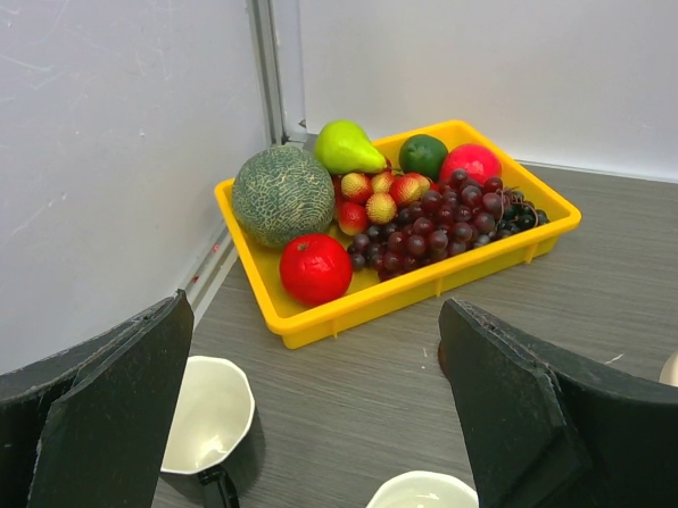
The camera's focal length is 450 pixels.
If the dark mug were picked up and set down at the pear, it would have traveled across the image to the right.
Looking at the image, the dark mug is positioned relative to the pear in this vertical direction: down.
